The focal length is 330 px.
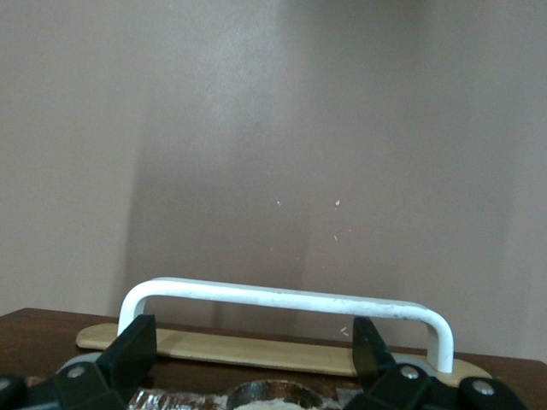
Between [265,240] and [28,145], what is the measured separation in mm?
244

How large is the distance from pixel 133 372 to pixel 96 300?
0.225 meters

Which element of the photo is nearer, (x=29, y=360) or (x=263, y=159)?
(x=29, y=360)

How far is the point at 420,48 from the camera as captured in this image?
307 millimetres

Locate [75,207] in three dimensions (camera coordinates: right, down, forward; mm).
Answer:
(-192, -1, 315)

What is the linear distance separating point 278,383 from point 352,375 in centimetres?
3.4

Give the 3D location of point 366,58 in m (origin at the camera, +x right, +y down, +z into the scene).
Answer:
(0.084, -0.141, 0.308)

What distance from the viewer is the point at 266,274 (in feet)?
1.031

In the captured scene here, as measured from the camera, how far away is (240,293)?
0.497 feet

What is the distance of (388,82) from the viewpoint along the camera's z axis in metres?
0.309

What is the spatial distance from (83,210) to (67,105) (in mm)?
101

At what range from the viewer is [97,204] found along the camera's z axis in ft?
1.031

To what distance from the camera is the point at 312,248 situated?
31.4cm

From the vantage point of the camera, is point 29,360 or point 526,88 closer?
point 29,360

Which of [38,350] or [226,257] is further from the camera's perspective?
[226,257]

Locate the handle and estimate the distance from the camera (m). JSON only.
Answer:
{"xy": [282, 297], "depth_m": 0.151}

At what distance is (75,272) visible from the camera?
12.43 inches

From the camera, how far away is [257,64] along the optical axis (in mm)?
310
